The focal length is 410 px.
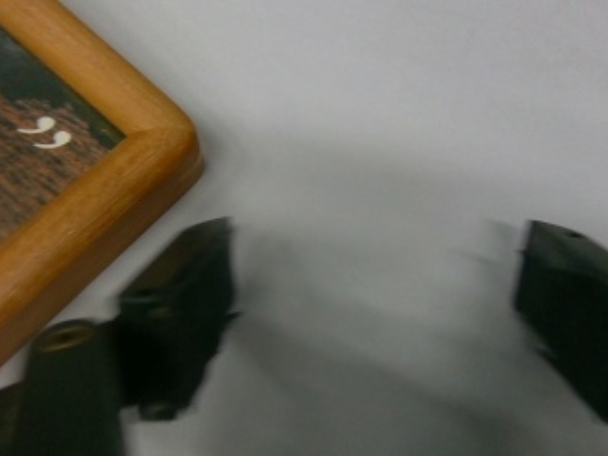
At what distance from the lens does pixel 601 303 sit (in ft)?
0.209

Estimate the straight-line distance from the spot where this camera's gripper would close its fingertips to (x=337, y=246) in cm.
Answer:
1.0

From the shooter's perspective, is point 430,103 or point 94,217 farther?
point 430,103

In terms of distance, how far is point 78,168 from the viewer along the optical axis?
0.106 m

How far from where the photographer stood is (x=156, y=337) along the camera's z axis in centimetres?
6.8

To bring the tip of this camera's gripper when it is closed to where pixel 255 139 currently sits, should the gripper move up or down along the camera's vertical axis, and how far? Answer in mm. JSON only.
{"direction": "up", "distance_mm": 36}

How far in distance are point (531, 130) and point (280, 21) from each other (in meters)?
0.093

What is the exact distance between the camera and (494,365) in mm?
101

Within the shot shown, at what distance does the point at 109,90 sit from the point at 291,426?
0.097 meters

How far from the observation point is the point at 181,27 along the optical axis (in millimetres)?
149

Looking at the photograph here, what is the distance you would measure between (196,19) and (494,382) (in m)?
0.151

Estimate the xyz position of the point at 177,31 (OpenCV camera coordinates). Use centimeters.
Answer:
(-4.4, -6.9, 14.8)

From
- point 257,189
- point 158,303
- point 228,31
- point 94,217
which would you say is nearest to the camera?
point 158,303

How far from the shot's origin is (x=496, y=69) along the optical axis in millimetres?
134

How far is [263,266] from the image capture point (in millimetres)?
115

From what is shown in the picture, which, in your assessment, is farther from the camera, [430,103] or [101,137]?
[430,103]

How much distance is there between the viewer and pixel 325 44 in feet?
0.467

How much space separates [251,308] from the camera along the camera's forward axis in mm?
111

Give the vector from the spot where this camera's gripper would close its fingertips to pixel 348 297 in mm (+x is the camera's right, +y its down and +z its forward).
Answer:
(-5, 10, -1)

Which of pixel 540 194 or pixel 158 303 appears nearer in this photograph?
pixel 158 303

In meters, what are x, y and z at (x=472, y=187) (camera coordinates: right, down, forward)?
(0.050, -0.012, 0.119)

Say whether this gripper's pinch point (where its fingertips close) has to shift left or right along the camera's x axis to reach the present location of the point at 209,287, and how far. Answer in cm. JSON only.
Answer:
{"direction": "left", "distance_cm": 3.5}

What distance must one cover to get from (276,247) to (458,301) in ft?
0.171

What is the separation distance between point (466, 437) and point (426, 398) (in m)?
0.013

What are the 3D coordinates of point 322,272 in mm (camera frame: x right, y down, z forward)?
(5, 12, 114)

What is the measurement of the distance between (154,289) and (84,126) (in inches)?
2.47

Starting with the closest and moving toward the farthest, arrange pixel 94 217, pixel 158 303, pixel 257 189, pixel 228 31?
pixel 158 303 → pixel 94 217 → pixel 257 189 → pixel 228 31
